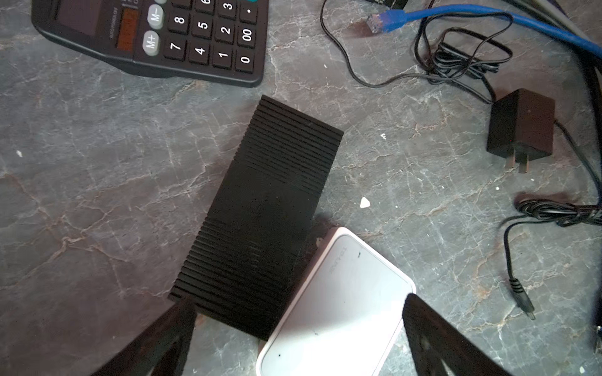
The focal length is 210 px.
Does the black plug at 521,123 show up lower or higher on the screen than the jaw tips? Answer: In the image, the black plug at 521,123 appears higher than the jaw tips.
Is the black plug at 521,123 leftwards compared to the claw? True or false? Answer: False.
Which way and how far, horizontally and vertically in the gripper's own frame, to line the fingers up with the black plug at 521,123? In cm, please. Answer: The sideways and vertical offset from the gripper's axis to the black plug at 521,123 is 18.9 centimeters to the right and 5.3 centimeters up.
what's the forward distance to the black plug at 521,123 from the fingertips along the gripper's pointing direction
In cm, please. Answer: To be level with the black plug at 521,123, the gripper must still advance 11.7 centimeters.
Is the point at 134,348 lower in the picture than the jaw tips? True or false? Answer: True.
